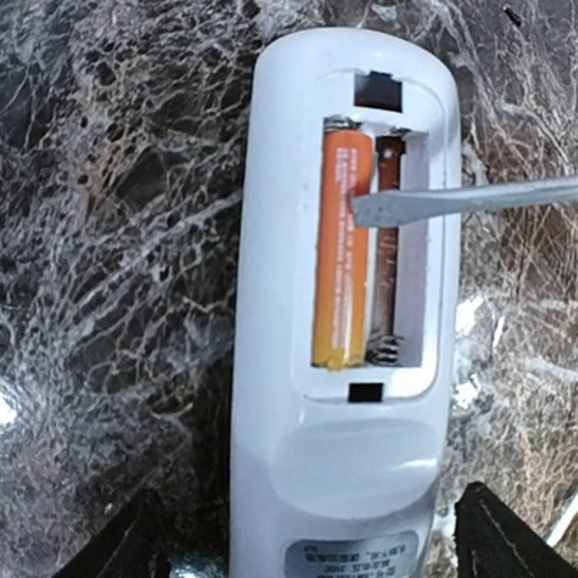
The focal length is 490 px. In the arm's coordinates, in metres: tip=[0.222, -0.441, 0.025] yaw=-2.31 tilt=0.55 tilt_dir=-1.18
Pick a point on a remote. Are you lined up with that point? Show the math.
Remote: at (336, 509)
Going straight down, the gripper lands at: (313, 513)
Gap right in the image ~ 0.002 m
Gap up in the image ~ 0.006 m
Image right, in the arm's axes = (cos(yaw), sin(yaw)) = (cos(-2.31), sin(-2.31)) = (-0.674, -0.739)
Image up, in the arm's axes = (-sin(yaw), cos(yaw)) = (0.739, -0.674)
Move = gap right * image right + gap up * image up = 0.002 * (-0.674, -0.739) + 0.006 * (0.739, -0.674) = (0.003, -0.006) m
Target = tip + move = (0.222, -0.441) + (0.003, -0.006) = (0.225, -0.447) m
Length of the move = sqrt(0.003**2 + (-0.006)**2) = 0.007 m
Lined up (within 0.02 m)? 0.007 < 0.02, so yes
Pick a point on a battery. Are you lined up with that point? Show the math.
Battery: at (342, 244)
Going straight down, the gripper lands at: (313, 513)
Gap right in the image ~ 0.003 m
Gap up in the image ~ 0.054 m
Image right, in the arm's axes = (cos(yaw), sin(yaw)) = (cos(-2.31), sin(-2.31)) = (-0.674, -0.739)
Image up, in the arm's axes = (-sin(yaw), cos(yaw)) = (0.739, -0.674)
Move = gap right * image right + gap up * image up = 0.003 * (-0.674, -0.739) + 0.054 * (0.739, -0.674) = (0.038, -0.039) m
Target = tip + move = (0.222, -0.441) + (0.038, -0.039) = (0.260, -0.480) m
Length of the move = sqrt(0.038**2 + (-0.039)**2) = 0.054 m
Lined up (within 0.02 m)? 0.054 >= 0.02, so no
